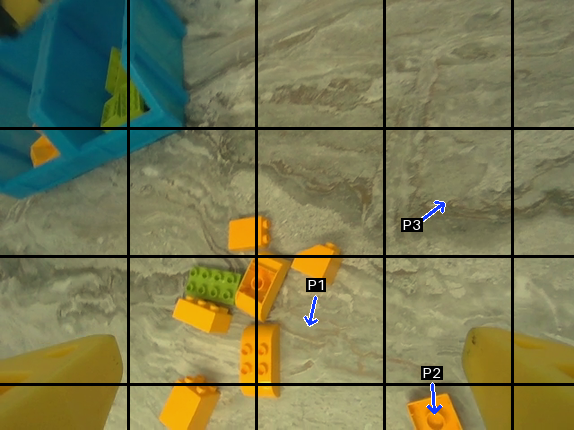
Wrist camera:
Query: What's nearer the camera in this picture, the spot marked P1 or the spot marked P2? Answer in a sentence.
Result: The spot marked P2 is nearer.
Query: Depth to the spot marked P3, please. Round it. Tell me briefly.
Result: Roughly 0.31 metres from the viewpoint.
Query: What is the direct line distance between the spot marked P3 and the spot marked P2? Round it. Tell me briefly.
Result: Looks like 0.17 metres.
